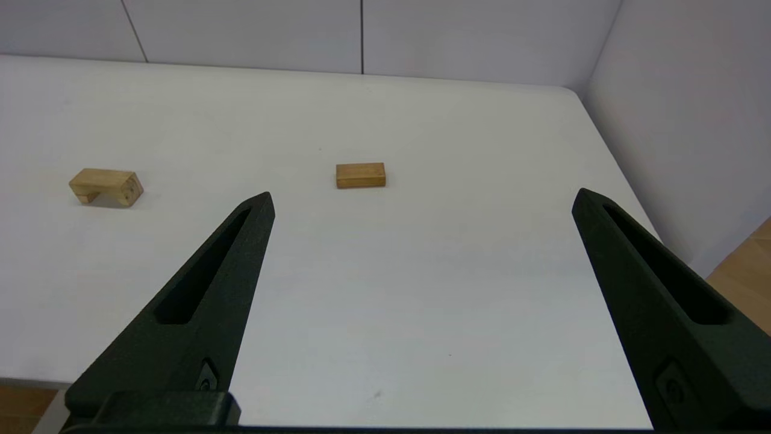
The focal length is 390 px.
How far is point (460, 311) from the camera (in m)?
0.336
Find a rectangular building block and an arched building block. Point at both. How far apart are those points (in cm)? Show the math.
Rectangular building block: at (361, 176), depth ≈ 44.9 cm
Arched building block: at (106, 186), depth ≈ 40.7 cm
Difference in the image plane ≈ 26.6 cm
Depth difference = 44.9 - 40.7 = 4.2 cm
Straight-line distance = √(difference in the image plane² + depth difference²) = √(26.6² + 4.2²) = 26.9 cm
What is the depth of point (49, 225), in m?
0.407
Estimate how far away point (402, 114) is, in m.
0.577
